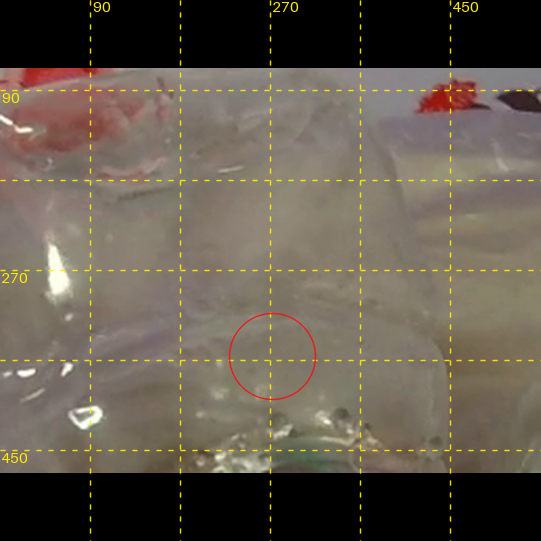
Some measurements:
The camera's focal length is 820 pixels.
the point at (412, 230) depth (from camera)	20.0 cm
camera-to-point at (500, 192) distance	19.5 cm
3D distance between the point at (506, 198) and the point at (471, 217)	0.9 cm
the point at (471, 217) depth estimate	19.9 cm
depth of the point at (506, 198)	19.6 cm
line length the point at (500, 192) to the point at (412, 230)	2.2 cm
